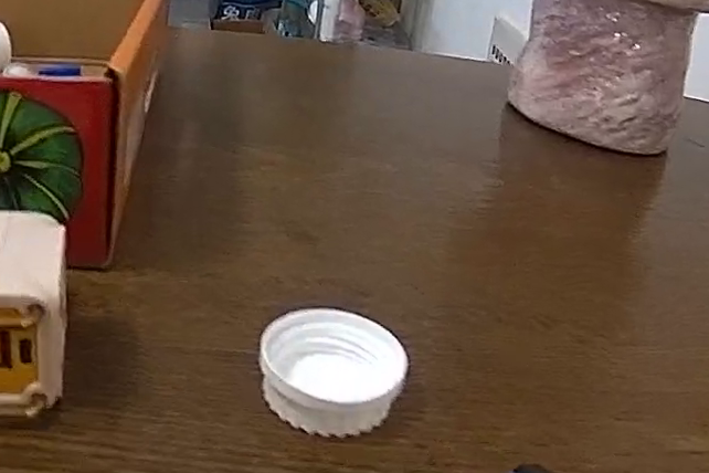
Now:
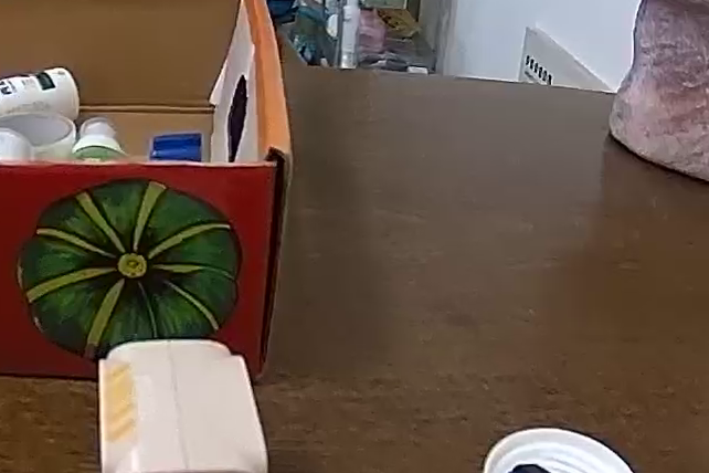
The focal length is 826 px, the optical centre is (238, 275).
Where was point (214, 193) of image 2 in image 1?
[61, 102]
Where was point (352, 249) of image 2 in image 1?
[221, 177]
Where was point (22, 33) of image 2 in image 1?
out of view
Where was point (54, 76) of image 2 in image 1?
out of view
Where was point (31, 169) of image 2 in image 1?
out of view
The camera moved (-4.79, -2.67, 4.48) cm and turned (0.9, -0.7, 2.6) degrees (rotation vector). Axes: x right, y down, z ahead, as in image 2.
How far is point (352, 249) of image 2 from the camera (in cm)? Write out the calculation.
In image 1: (221, 177)
Lens distortion: small
Without the rotation = (221, 177) rotated by (-0.9, 0.7, -2.6) degrees = (227, 191)
Parallax in x = 227 - 352 = -125 px
Pixels from centre = 227 - 238 = -11 px
Depth = (focal length * move right - pixels from centre * move ahead) / parallax = (826 * (-4.79) - (-11) * 4.48) / (-125) = (-3956.54 - (-49.28)) / (-125) = -3907.26 / (-125) = 31.3 cm
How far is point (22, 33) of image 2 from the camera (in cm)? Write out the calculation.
In image 1: out of view, so can't triangulate
Estimated depth ≈ 39.8 cm
